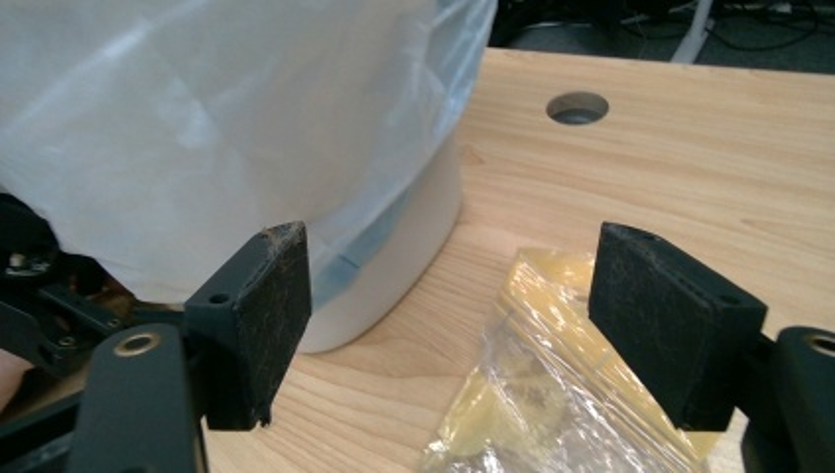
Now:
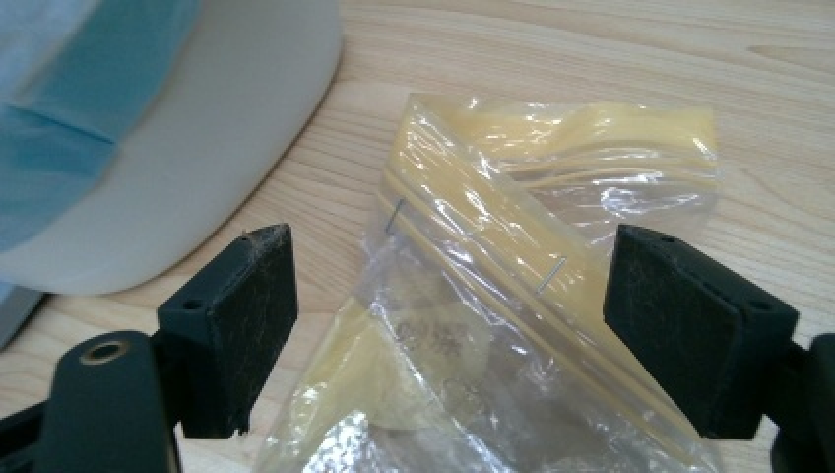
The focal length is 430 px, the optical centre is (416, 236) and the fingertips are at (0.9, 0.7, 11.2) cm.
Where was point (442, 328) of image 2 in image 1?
[533, 390]
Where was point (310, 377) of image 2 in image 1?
[451, 414]
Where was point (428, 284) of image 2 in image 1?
[525, 362]
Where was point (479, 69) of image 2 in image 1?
[553, 222]
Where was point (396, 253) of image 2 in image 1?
[504, 341]
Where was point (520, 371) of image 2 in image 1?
[583, 419]
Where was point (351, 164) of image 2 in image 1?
[469, 281]
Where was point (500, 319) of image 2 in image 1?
[571, 385]
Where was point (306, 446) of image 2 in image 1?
[449, 456]
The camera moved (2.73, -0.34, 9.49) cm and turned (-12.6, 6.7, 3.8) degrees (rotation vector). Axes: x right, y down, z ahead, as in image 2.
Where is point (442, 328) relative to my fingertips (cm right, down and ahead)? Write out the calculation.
In image 1: (533, 390)
Lens distortion: small
With the camera's turn undone = (533, 390) rotated by (12.6, -6.7, -3.8) degrees = (482, 281)
Shift in y = 281 - 328 = -47 px
Pixels from centre = 281 - 236 = 45 px
Depth = (focal length * move down - pixels from centre * move ahead) / shift = (430 * (-0.34) - 45 * 9.49) / (-47) = (-146.2 - 427.05) / (-47) = -573.25 / (-47) = 12.2 cm
Right of the camera = (x - centre x) * depth / focal length = (442 - 416) * 12.2 / 430 = 0.7 cm
Down from the camera = (y - centre y) * depth / focal length = (328 - 236) * 12.2 / 430 = 2.6 cm
Offset = (right, down, depth) - fingertips = (0.7, 2.6, 12.2) - (0.9, 0.7, 11.2) = (-0.2, 1.9, 1.0) cm
Between the fingers? no
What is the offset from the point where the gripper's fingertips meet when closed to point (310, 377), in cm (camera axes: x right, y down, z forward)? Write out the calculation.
In image 1: (451, 414)
Lens distortion: small
With the camera's turn undone = (451, 414) rotated by (12.6, -6.7, -3.8) degrees = (408, 310)
Shift in x = 408 - 310 = 98 px
Pixels from centre = 408 - 416 = -8 px
Depth = (focal length * move right - pixels from centre * move ahead) / shift = (430 * 2.73 - (-8) * 9.49) / 98 = (1173.9 - (-75.92)) / 98 = 1249.82 / 98 = 12.8 cm
Right of the camera = (x - centre x) * depth / focal length = (310 - 416) * 12.8 / 430 = -3.2 cm
Down from the camera = (y - centre y) * depth / focal length = (377 - 236) * 12.8 / 430 = 4.2 cm
Offset = (right, down, depth) - fingertips = (-3.2, 4.2, 12.8) - (0.9, 0.7, 11.2) = (-4.1, 3.5, 1.6) cm
Between the fingers? no
